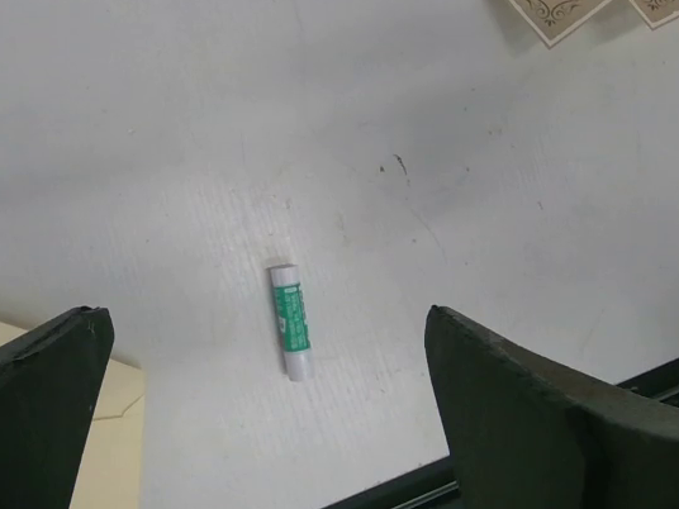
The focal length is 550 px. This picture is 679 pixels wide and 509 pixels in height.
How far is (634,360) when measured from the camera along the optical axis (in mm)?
506

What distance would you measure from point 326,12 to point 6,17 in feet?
0.73

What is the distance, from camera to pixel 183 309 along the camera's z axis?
38.0 centimetres

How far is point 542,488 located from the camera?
3.56 inches

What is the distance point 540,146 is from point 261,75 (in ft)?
0.77

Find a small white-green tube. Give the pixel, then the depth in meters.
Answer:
(291, 322), 0.387 meters

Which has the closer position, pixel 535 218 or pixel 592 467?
pixel 592 467

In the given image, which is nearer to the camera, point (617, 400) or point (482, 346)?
point (617, 400)

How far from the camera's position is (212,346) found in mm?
387

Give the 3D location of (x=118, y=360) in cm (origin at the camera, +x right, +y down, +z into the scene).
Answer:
(-15.4, 7.4, 36.7)

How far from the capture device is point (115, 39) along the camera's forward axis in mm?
359

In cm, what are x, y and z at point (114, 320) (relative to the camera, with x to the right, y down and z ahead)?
(-15.6, 4.6, 36.5)

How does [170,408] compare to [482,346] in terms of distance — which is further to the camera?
[170,408]

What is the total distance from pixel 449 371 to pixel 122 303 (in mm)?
291

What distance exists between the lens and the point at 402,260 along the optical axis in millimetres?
432

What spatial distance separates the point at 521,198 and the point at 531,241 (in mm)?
36

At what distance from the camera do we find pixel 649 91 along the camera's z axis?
50.3 cm

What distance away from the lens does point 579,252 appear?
0.48m
